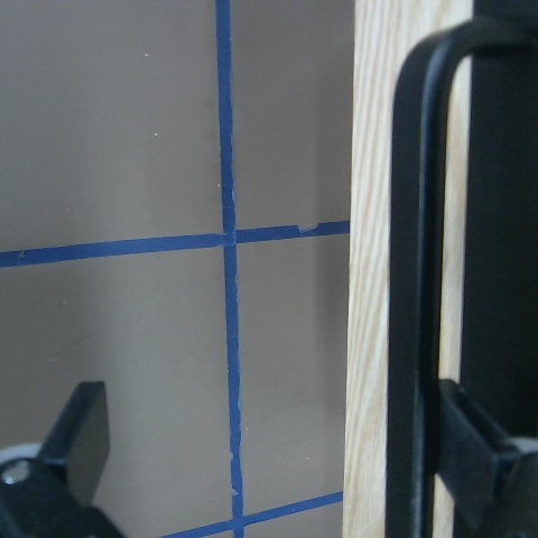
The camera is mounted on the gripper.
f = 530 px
alignment offset from the gripper's centerline to the handle at (418,280): 3.5 centimeters right / 4.2 centimeters up.
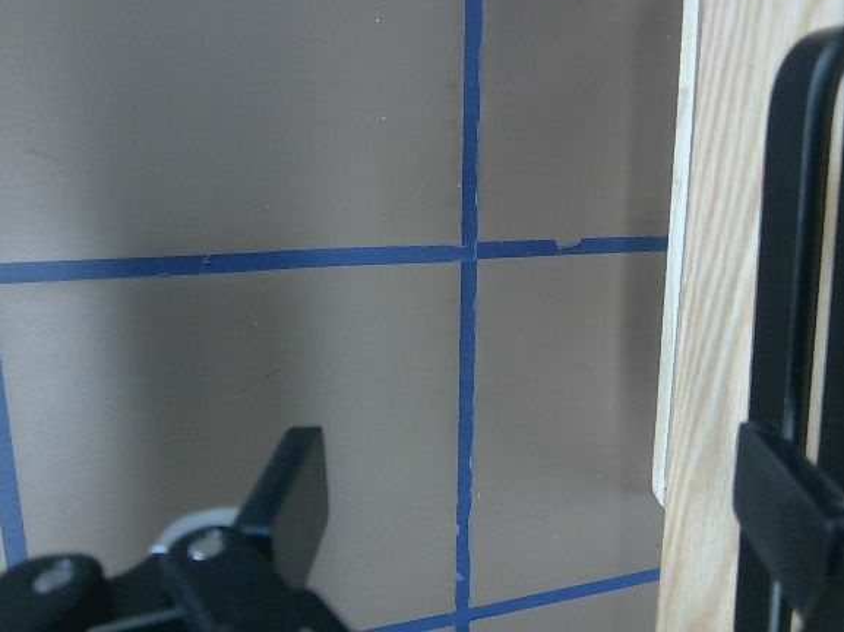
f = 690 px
alignment offset from the gripper's centerline to the handle at (797,223): 5.3 centimeters right / 5.3 centimeters up.
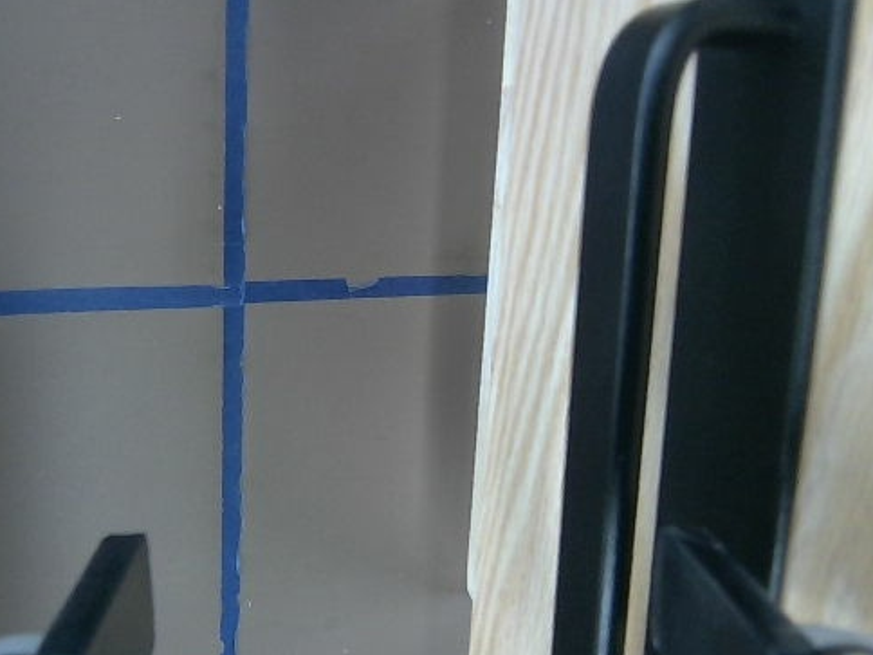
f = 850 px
alignment offset from the gripper's centerline to the handle bar at (606,372): 3.0 centimeters right / 4.1 centimeters up.
